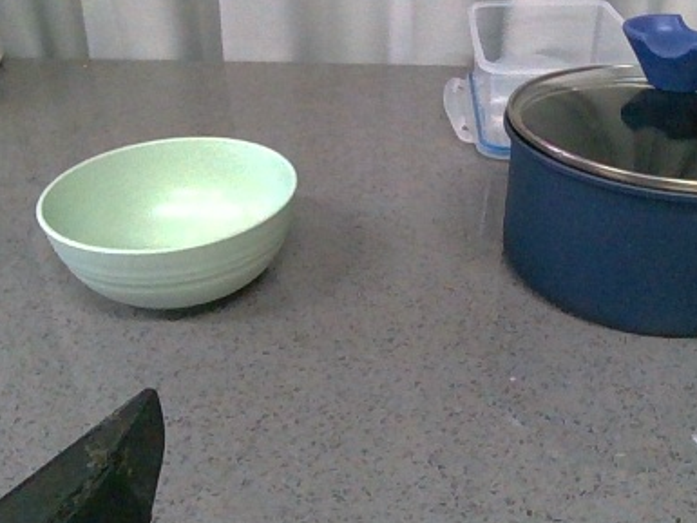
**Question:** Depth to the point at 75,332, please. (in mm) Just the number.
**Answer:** 381

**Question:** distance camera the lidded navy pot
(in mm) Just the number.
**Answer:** 323

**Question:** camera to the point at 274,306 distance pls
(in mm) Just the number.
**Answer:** 393

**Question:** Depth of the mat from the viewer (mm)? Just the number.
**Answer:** no mat in view

